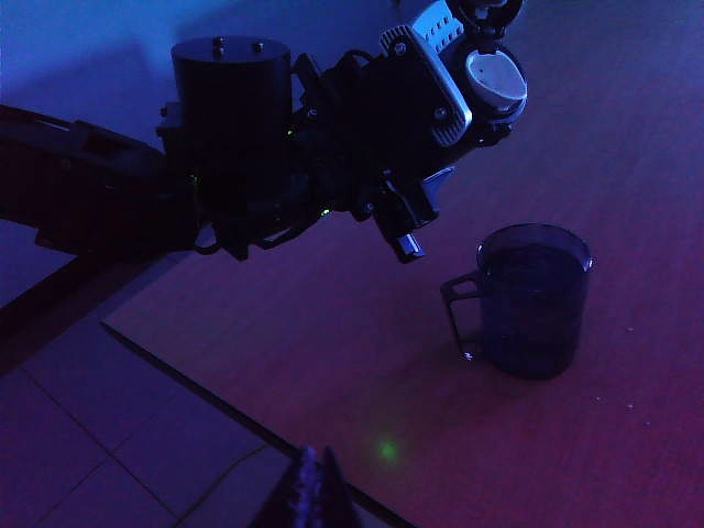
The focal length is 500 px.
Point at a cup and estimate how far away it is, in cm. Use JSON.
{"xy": [534, 299], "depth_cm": 33.9}
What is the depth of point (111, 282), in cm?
195.2
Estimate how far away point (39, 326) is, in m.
1.836
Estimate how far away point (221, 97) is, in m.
0.262
